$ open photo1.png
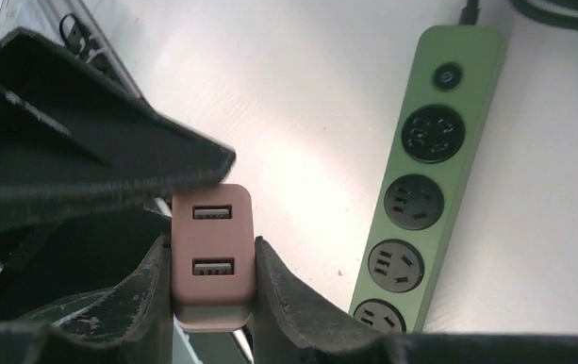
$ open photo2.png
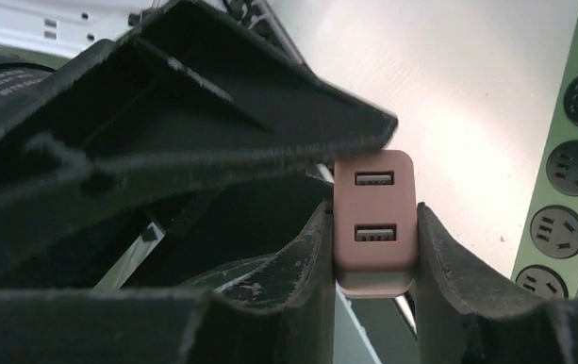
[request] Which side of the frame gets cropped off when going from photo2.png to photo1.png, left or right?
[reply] left
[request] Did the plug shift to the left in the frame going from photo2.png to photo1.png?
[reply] yes
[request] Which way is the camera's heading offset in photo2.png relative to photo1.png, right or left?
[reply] left
